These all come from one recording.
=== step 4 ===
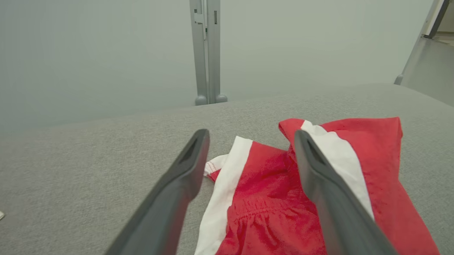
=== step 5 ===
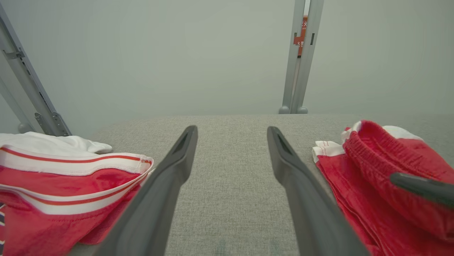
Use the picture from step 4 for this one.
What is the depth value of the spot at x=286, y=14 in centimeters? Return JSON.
{"answer_cm": 63.2}
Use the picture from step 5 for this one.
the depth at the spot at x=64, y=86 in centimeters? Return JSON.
{"answer_cm": 66.3}
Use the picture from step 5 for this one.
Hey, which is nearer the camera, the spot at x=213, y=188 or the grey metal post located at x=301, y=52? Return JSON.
{"answer": "spot at x=213, y=188"}
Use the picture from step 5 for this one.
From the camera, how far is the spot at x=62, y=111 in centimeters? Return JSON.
{"answer_cm": 72.6}
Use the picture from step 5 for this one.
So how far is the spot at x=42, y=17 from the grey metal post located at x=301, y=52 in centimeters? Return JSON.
{"answer_cm": 87.1}
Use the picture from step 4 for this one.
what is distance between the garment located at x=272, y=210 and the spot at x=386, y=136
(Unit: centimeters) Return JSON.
{"answer_cm": 12.1}
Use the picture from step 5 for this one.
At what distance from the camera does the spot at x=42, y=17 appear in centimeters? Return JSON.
{"answer_cm": 53.4}
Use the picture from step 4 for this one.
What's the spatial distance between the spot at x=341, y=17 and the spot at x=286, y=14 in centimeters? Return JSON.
{"answer_cm": 22.3}
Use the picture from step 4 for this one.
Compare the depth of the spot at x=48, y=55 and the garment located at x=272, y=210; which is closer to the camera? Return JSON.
{"answer": "garment located at x=272, y=210"}
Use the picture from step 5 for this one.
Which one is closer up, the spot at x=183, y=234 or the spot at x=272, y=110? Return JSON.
{"answer": "spot at x=183, y=234"}
